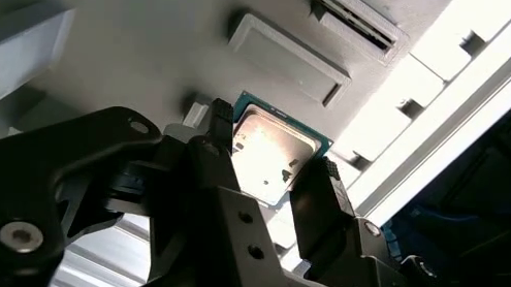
What would the grey holder block at [276, 51] measure tip to tip?
A: 0.038 m
B: 0.058 m
Answer: B: 0.058 m
Let's figure out how wide the grey holder block at [276, 51] is.
A: 0.030 m
B: 0.017 m
Answer: B: 0.017 m
Distance of the grey holder block at [276, 51] from the lens?
A: 0.423 m
B: 0.121 m
C: 0.279 m
D: 0.183 m
Answer: D: 0.183 m
